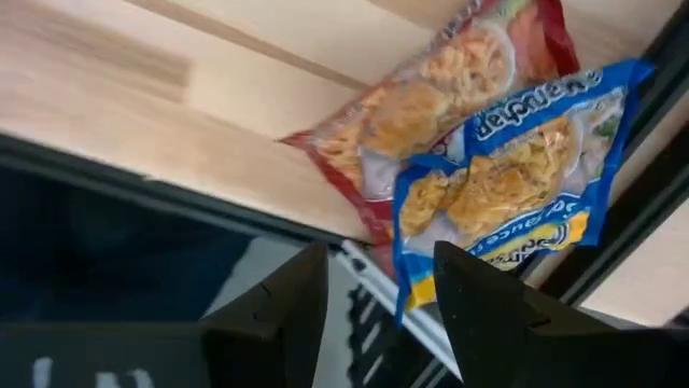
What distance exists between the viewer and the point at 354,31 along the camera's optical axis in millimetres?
171

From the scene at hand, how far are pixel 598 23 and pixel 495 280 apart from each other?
0.166 metres

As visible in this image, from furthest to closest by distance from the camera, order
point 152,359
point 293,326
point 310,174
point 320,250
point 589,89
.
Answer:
point 310,174 → point 589,89 → point 320,250 → point 293,326 → point 152,359

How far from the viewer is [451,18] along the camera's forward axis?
0.167 meters

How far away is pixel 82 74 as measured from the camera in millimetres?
185

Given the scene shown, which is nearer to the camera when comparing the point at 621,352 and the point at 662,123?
the point at 621,352

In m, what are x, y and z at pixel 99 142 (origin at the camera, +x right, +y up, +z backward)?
(-0.149, 0.032, -0.208)

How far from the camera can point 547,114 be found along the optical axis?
0.165 meters

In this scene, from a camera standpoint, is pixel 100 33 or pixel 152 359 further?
pixel 100 33

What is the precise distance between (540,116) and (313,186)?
0.131 metres

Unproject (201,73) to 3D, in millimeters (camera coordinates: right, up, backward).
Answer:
(-77, 65, -184)

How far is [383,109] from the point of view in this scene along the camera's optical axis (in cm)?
18.5

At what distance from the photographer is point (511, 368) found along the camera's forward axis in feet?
0.211

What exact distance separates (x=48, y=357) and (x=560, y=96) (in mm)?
195

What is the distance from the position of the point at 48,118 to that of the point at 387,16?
198mm

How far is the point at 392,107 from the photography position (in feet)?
0.601

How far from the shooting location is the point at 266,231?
0.241 meters
